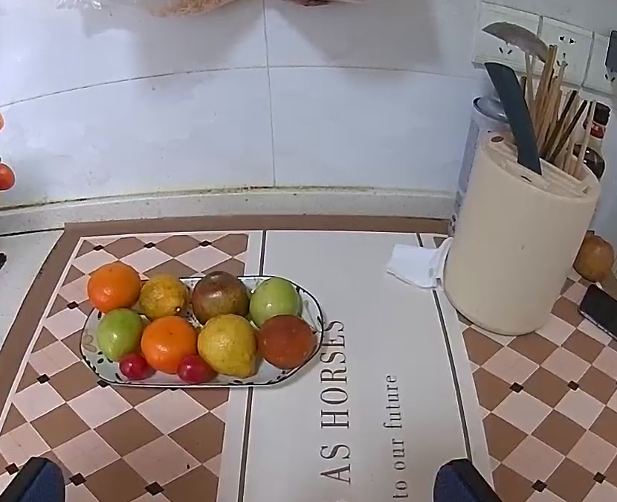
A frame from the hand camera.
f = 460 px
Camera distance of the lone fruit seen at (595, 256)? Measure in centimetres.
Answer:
59.4 centimetres
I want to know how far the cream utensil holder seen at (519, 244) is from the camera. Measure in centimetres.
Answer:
45.6 centimetres
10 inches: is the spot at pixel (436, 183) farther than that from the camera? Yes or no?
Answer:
yes
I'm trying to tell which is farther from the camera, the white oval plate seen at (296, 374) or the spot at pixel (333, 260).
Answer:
the spot at pixel (333, 260)
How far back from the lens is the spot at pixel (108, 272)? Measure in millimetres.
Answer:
493 millimetres
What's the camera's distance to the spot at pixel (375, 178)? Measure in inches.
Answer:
26.7 inches
